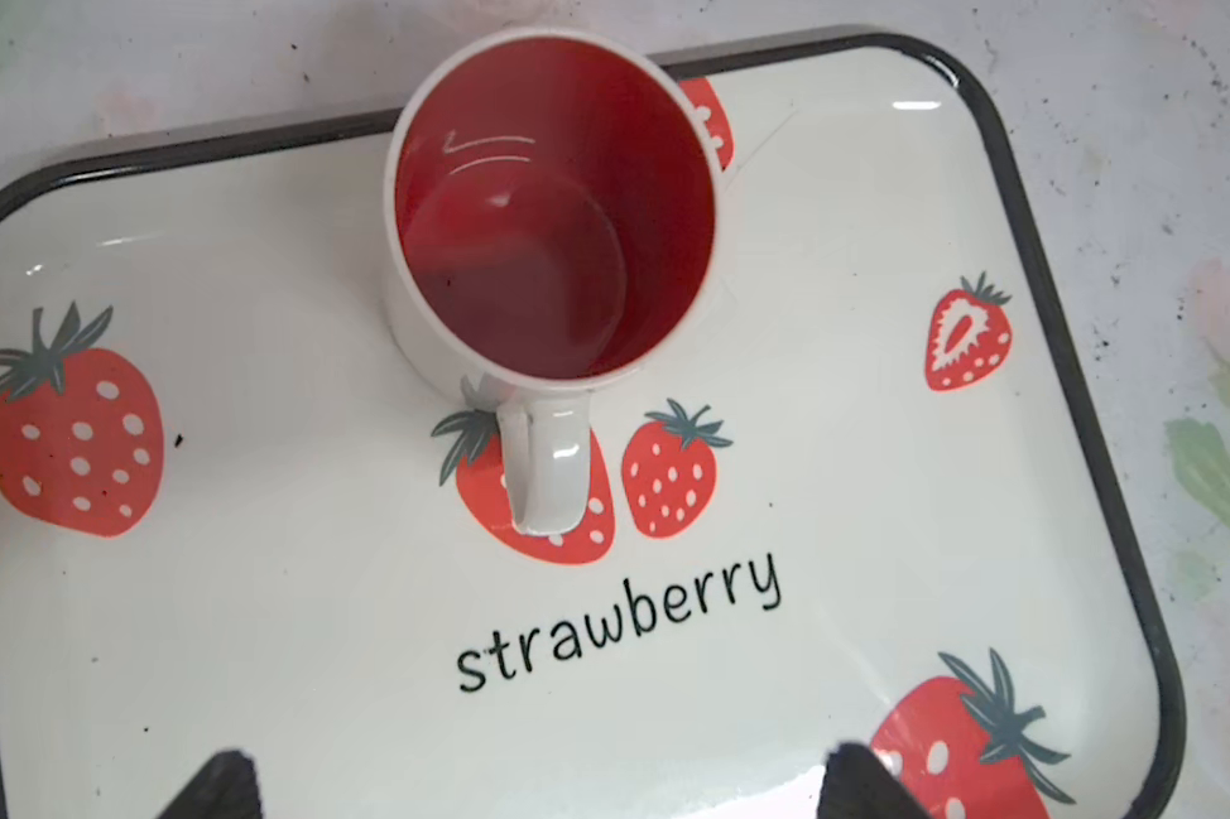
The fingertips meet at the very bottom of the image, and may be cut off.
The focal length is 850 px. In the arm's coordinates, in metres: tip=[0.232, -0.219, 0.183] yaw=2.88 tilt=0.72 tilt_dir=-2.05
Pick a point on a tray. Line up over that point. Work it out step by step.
Tray: pixel (283, 637)
Where the gripper would land: (432, 640)
Error right in the picture: about -0.043 m
Error up in the picture: about 0.002 m
Picture right, in the arm's axes = (cos(yaw), sin(yaw)) = (cos(2.88), sin(2.88)) = (-0.966, 0.259)
Picture up, in the arm's axes = (-sin(yaw), cos(yaw)) = (-0.259, -0.966)
Move = error right * picture right + error up * picture up = -0.043 * (-0.966, 0.259) + 0.002 * (-0.259, -0.966) = (0.041, -0.013) m
New position = tip + move = (0.232, -0.219) + (0.041, -0.013) = (0.273, -0.232) m
Distance to move = sqrt(0.041^2 + (-0.013)^2) = 0.043 m
Lined up to begin with (within 0.02 m)? 0.043 >= 0.02, so no
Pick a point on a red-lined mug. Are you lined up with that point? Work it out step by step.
Red-lined mug: pixel (552, 217)
Where the gripper would land: (432, 640)
Error right in the picture: about 0.034 m
Error up in the picture: about 0.123 m
Picture right, in the arm's axes = (cos(yaw), sin(yaw)) = (cos(2.88), sin(2.88)) = (-0.966, 0.259)
Picture up, in the arm's axes = (-sin(yaw), cos(yaw)) = (-0.259, -0.966)
Move = error right * picture right + error up * picture up = 0.034 * (-0.966, 0.259) + 0.123 * (-0.259, -0.966) = (-0.065, -0.110) m
New position = tip + move = (0.232, -0.219) + (-0.065, -0.110) = (0.167, -0.329) m
Distance to move = sqrt((-0.065)^2 + (-0.110)^2) = 0.128 m
Lined up (within 0.02 m)? 0.128 >= 0.02, so no
